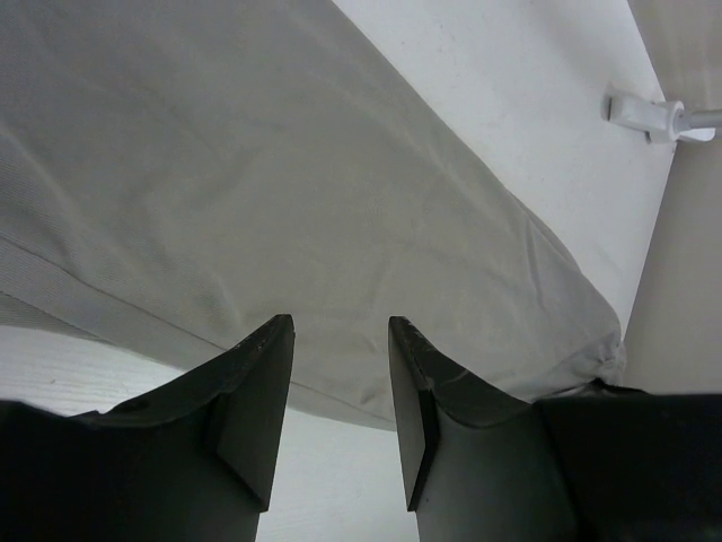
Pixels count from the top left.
Query: How far does the camera sit from the spot at (265, 77)? Roughly is fine. Say it as you would aloud.
Result: twenty-four centimetres
Query: Quick one: depth of the spot at (402, 204)? Roughly is fine. Say it as you would aloud.
Result: thirty-three centimetres
Query: What's the camera's distance to the spot at (245, 498)? Roughly is fine. Say it as you would aloud.
Result: nine centimetres
Query: Say whether the spot at (77, 136) sits closer to the lens than the spot at (327, 323) does.
Result: yes
Query: How much farther away does the spot at (358, 305) sit than the spot at (105, 87)? Roughly is fine. Say it as you would aloud.
Result: twelve centimetres
Query: What distance separates the spot at (105, 87) from the spot at (358, 305)? Roughly is fine. Say it as you would aloud.
Result: nineteen centimetres
Query: In the actual world, the spot at (77, 136) is how far from the spot at (245, 498)? Roughly is fine. Say it as you would aloud.
Result: eighteen centimetres
